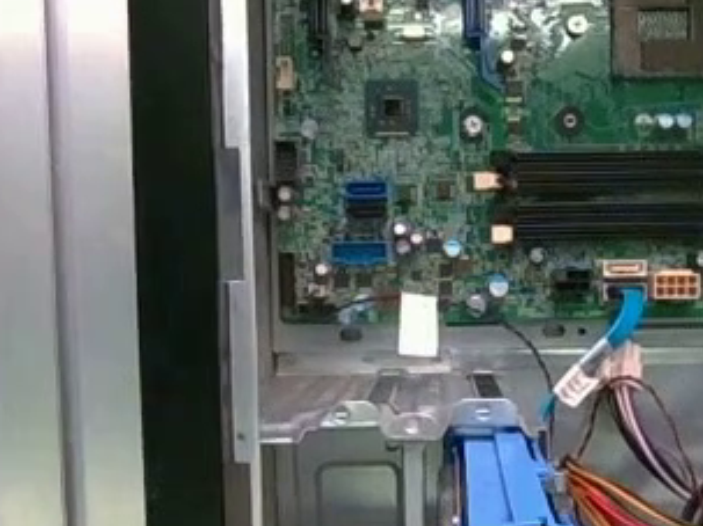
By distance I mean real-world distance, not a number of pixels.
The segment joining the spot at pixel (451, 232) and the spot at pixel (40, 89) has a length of 7.3 in.
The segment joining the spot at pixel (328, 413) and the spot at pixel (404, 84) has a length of 7.0 in.
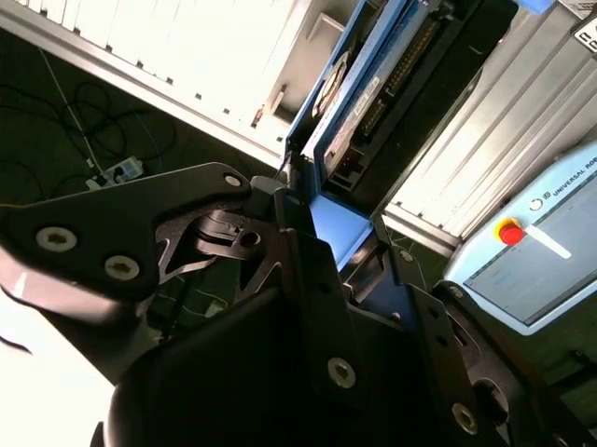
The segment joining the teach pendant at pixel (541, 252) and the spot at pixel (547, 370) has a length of 71.8 in.
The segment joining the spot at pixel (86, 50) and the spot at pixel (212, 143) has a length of 35.1 in.
